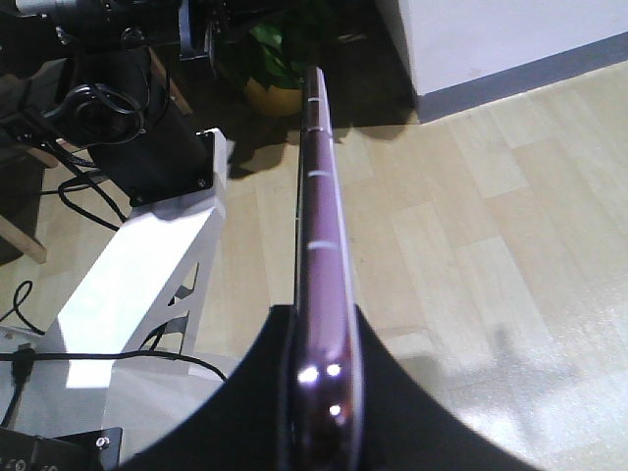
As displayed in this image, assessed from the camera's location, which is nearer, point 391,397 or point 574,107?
point 391,397

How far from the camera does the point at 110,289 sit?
48.0 cm

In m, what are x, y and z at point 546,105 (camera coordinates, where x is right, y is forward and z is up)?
(0.666, 1.429, 0.341)

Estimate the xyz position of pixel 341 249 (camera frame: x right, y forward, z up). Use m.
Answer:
(0.005, 0.105, -0.006)

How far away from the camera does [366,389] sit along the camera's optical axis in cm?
7.9

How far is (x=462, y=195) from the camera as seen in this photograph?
4.361 feet

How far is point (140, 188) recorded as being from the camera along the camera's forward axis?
18.02 inches

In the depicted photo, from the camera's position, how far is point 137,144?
40.9cm

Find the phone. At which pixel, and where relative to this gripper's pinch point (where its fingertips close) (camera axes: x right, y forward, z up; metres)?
(321, 246), offset (0.001, -0.016, 0.025)

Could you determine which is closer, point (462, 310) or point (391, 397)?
point (391, 397)

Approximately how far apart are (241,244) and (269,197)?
0.581 ft

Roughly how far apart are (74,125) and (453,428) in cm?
41.5

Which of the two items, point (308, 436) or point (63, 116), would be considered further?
point (63, 116)

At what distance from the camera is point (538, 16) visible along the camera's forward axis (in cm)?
127.7

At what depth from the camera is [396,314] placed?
1186 mm

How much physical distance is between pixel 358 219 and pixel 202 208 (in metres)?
0.923

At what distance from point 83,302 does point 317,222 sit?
448 millimetres

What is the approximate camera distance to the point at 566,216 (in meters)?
1.207
